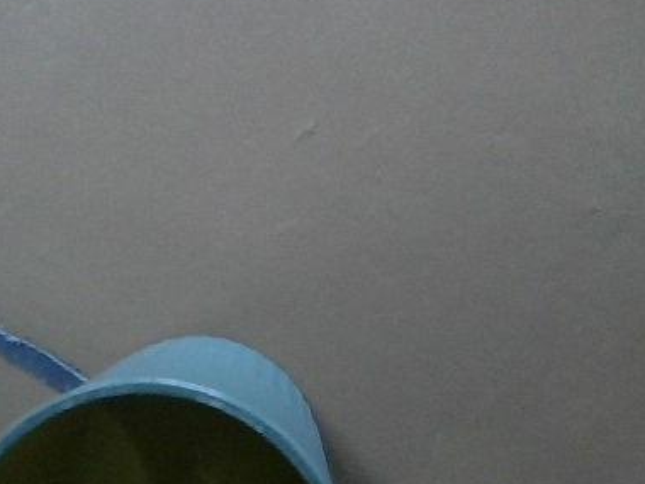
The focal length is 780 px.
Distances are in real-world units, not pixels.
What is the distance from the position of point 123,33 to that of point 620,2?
0.160 meters

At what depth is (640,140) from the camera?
0.841 ft

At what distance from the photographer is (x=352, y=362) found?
251 mm

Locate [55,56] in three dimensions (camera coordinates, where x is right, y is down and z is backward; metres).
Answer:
(-0.088, -0.061, -0.247)

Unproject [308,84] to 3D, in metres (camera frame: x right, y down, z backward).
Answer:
(-0.005, -0.051, -0.251)

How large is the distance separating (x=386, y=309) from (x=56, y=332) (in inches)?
4.14

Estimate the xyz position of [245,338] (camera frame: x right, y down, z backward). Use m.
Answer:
(-0.025, 0.031, -0.250)

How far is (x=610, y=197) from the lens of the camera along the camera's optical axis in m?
0.256

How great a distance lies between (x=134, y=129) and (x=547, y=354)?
0.148m

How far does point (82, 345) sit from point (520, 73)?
16.4 centimetres

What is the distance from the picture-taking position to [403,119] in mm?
253

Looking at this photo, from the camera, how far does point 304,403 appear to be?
24.6 centimetres

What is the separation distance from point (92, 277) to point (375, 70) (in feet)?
0.371

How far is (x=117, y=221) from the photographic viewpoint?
24.8 centimetres

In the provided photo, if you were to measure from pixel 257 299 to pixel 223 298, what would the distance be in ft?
0.035

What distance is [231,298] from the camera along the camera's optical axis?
25.0 cm

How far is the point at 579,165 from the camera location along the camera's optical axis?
255 millimetres

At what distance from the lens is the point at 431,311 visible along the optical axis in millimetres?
253
